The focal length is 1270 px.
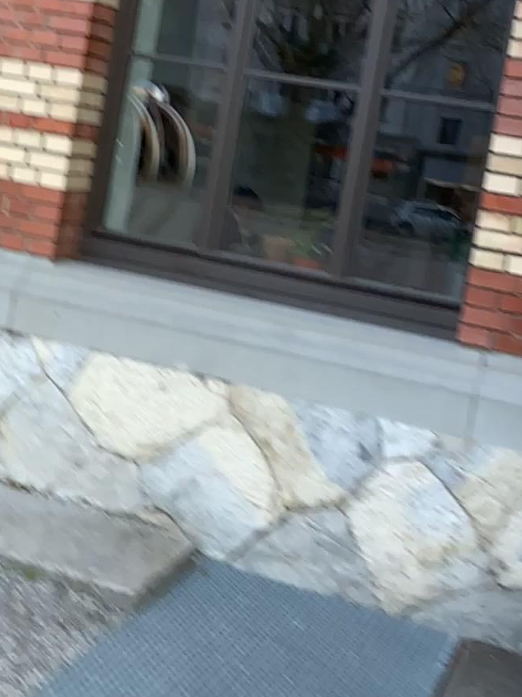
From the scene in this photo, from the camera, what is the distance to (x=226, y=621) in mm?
4488

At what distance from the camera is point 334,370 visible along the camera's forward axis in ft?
15.7

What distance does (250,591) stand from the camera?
4.80 m

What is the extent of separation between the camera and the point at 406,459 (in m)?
4.73

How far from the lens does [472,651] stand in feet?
14.8

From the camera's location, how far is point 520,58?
4561 millimetres

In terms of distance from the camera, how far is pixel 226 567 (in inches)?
196

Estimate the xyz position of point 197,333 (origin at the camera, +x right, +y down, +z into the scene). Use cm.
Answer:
(-25, -6, 496)

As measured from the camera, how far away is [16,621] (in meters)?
4.14

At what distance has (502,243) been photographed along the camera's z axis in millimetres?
4653
